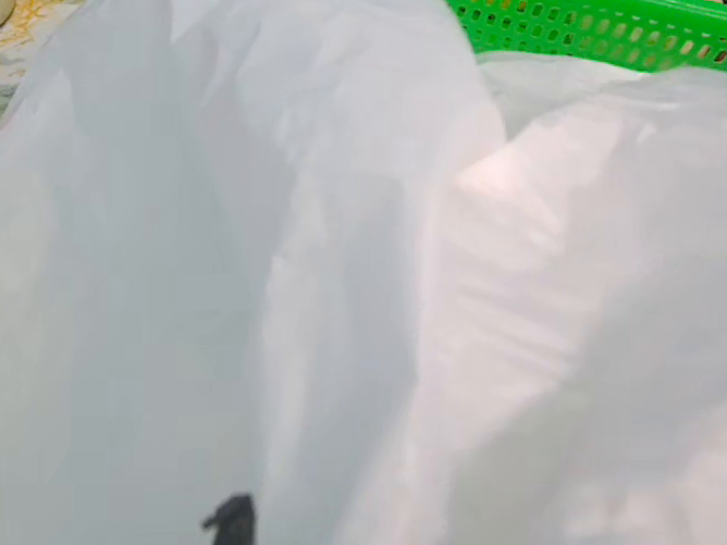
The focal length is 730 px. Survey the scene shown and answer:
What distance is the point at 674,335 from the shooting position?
0.092 meters

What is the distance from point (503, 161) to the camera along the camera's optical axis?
97 mm

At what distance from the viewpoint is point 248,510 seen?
0.082 m

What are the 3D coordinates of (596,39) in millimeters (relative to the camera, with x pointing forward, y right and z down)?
(342, 105, -101)

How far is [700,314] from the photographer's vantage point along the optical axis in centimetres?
9.4

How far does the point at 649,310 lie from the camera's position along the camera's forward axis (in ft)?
0.304

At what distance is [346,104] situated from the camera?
101 millimetres

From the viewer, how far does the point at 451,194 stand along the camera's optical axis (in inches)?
3.60

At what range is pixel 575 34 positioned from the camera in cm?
34.1

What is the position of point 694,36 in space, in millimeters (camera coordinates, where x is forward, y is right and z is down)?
(325, 139, -96)

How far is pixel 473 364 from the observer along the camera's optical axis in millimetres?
79
